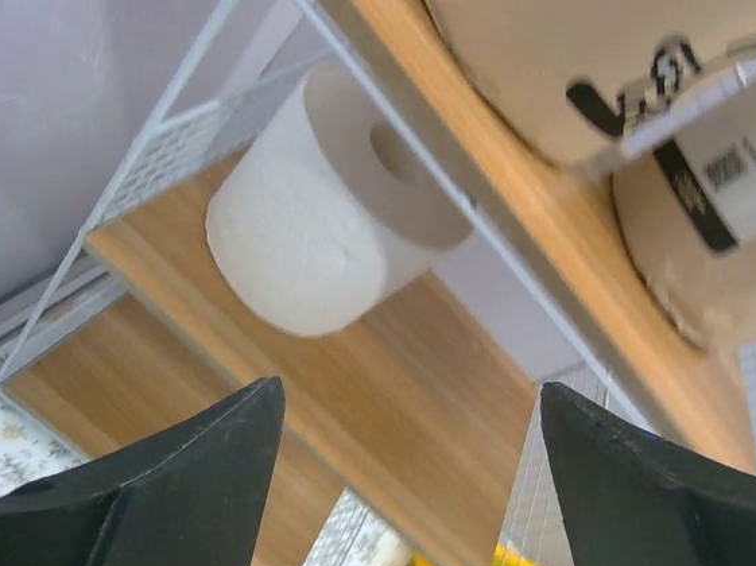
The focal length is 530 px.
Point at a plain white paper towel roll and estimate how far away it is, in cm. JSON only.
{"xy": [328, 216], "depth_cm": 23.3}
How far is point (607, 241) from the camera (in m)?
0.224
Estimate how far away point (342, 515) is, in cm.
56.5
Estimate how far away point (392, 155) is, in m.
0.252
